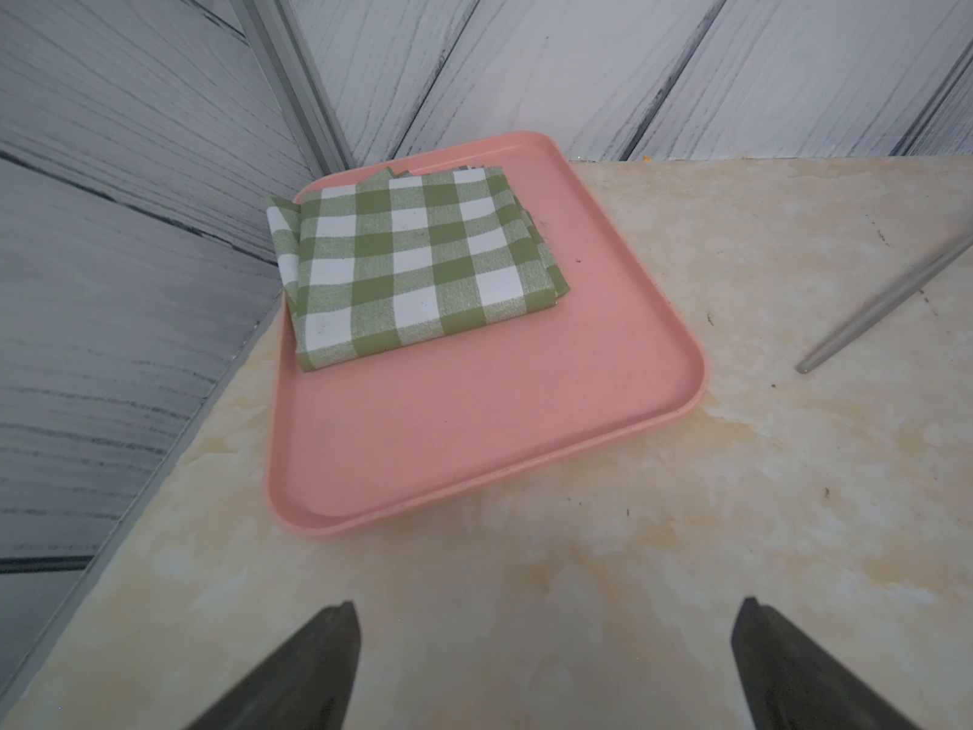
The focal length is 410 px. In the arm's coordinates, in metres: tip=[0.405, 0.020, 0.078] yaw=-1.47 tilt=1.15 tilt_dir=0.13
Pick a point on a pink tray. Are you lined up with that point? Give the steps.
Pink tray: pixel (474, 430)
Going straight down, the gripper lands at: (541, 656)
Error right in the picture ≈ -0.030 m
Error up in the picture ≈ 0.088 m
Picture right, in the arm's axes = (cos(yaw), sin(yaw)) = (cos(-1.47), sin(-1.47)) = (0.101, -0.995)
Picture up, in the arm's axes = (-sin(yaw), cos(yaw)) = (0.995, 0.101)
Move = error right × picture right + error up × picture up = -0.030 × (0.101, -0.995) + 0.088 × (0.995, 0.101) = (0.085, 0.039) m
Target = tip + move = (0.405, 0.020) + (0.085, 0.039) = (0.490, 0.059) m
Length of the move = √(0.085² + 0.039²) = 0.094 m
Lined up (within 0.02 m)? 0.094 ≥ 0.02, so no
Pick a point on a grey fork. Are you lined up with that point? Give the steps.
Grey fork: pixel (915, 278)
Going straight down, the gripper lands at: (541, 656)
Error right in the picture ≈ 0.225 m
Error up in the picture ≈ 0.175 m
Picture right, in the arm's axes = (cos(yaw), sin(yaw)) = (cos(-1.47), sin(-1.47)) = (0.101, -0.995)
Picture up, in the arm's axes = (-sin(yaw), cos(yaw)) = (0.995, 0.101)
Move = error right × picture right + error up × picture up = 0.225 × (0.101, -0.995) + 0.175 × (0.995, 0.101) = (0.197, -0.206) m
Target = tip + move = (0.405, 0.020) + (0.197, -0.206) = (0.602, -0.186) m
Length of the move = √(0.197² + (-0.206)²) = 0.285 m
Lined up (within 0.02 m)? 0.285 ≥ 0.02, so no
